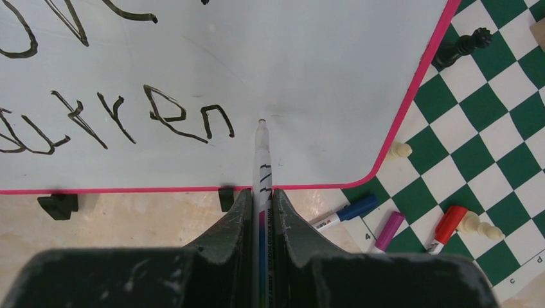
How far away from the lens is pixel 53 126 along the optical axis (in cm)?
18.9

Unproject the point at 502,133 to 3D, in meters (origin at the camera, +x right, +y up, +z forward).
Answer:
(0.238, 0.024, 0.284)

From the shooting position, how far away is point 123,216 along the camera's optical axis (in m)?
0.27

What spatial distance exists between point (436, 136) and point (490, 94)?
7.1cm

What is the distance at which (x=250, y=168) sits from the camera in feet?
0.76

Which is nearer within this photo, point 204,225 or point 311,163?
point 311,163

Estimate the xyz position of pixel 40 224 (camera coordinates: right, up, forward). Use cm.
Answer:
(-22.8, -6.8, 26.9)

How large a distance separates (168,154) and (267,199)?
126 millimetres

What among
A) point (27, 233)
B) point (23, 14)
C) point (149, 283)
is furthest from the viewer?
point (27, 233)

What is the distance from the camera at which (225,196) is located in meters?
0.24

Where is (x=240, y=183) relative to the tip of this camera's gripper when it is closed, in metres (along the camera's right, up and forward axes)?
(-0.025, -0.004, 0.098)

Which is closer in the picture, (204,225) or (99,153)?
(99,153)

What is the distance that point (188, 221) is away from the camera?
0.28 meters

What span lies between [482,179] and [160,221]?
0.33 meters

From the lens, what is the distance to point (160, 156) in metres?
0.22

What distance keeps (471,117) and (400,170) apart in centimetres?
9.1

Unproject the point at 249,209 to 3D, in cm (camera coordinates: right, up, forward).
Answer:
(-0.9, -2.0, 10.6)

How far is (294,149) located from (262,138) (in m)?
0.06

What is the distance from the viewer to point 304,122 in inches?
7.67

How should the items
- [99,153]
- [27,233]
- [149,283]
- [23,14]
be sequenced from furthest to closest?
[27,233]
[99,153]
[23,14]
[149,283]

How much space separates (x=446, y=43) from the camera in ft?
0.85

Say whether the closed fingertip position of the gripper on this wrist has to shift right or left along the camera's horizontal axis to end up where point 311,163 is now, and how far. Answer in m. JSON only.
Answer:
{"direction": "right", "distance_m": 0.036}

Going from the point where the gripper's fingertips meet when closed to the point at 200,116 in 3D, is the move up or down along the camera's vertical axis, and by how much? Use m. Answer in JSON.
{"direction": "up", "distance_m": 0.047}

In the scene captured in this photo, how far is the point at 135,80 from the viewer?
0.539 ft

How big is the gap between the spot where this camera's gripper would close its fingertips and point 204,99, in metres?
0.07

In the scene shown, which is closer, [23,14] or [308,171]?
[23,14]

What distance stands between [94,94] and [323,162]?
0.553 feet
